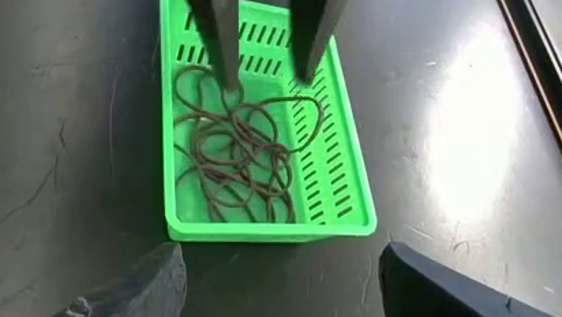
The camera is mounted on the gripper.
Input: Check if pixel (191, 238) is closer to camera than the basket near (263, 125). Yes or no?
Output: yes
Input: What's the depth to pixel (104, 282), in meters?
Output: 0.227 m
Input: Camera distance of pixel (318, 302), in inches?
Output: 10.7 in
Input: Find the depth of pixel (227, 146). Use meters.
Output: 0.291 m
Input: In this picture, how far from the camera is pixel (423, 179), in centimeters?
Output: 35.8 cm
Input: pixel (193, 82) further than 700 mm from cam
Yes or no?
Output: no
